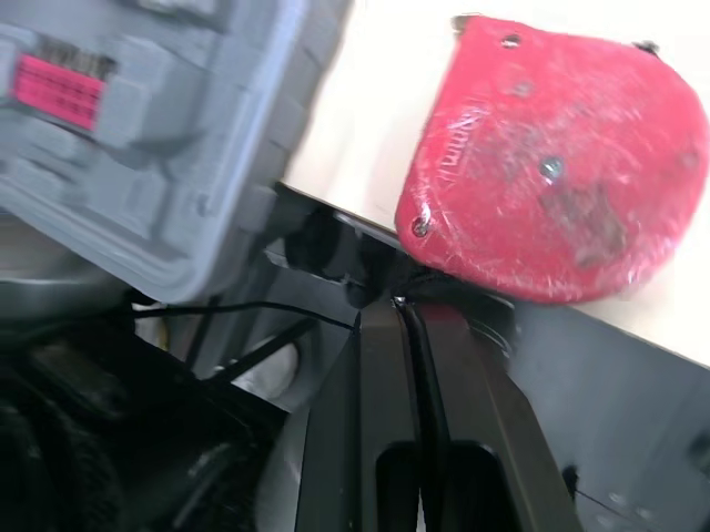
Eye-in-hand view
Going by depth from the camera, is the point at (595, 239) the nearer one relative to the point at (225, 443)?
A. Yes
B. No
A.
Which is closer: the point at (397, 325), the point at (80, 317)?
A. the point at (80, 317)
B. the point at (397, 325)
B.
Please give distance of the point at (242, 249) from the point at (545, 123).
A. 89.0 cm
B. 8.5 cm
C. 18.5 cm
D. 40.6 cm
B.
